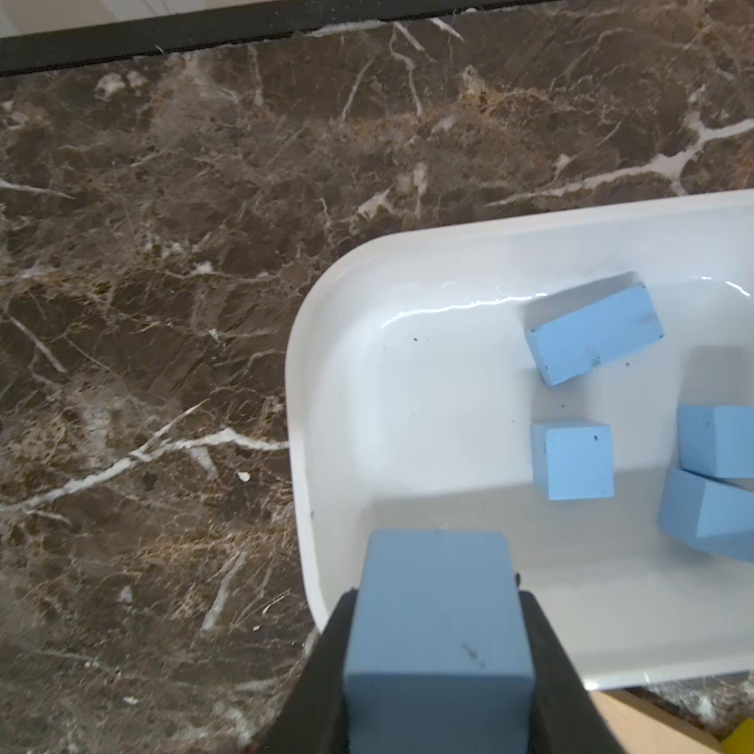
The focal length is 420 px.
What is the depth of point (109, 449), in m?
0.222
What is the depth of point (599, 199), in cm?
22.6
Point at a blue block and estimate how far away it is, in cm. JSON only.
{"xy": [438, 661], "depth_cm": 6.6}
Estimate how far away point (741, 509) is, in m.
0.186
